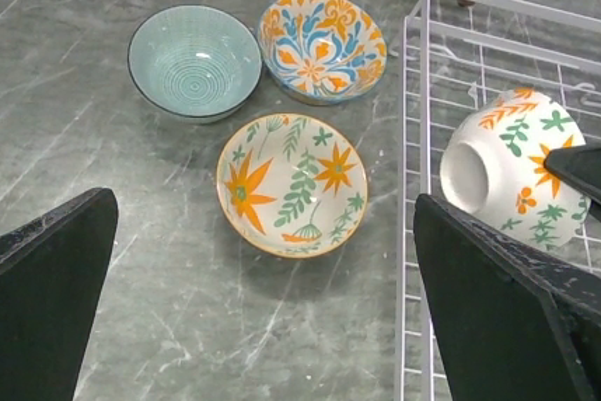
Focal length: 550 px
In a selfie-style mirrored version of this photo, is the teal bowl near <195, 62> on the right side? yes
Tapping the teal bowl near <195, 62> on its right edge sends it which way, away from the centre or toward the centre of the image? away from the centre
